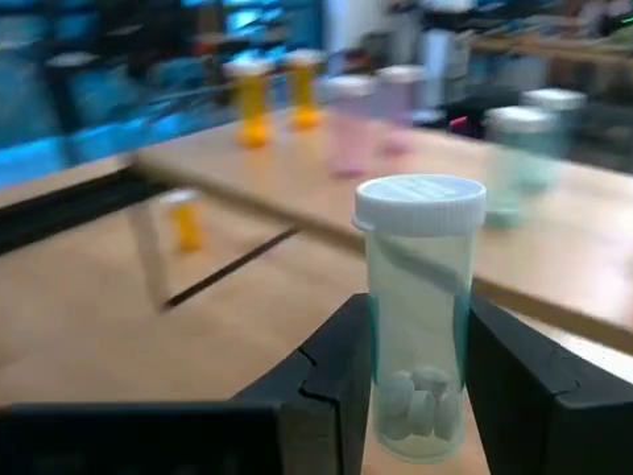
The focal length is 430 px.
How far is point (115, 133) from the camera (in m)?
3.253
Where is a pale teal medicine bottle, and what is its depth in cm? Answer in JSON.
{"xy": [418, 217], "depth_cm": 8.1}
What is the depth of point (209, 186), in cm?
27.7
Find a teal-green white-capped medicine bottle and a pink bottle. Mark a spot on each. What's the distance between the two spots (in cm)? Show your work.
Teal-green white-capped medicine bottle: pixel (562, 103), depth ≈ 25.7 cm
Pink bottle: pixel (348, 87), depth ≈ 26.2 cm
Difference across the image ≈ 13.0 cm
Depth difference = 26.2 − 25.7 = 0.5 cm
Straight-line distance = √(difference across the image² + depth difference²) = √(13.0² + 0.5²) = 13.0 cm
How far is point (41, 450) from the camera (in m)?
0.036
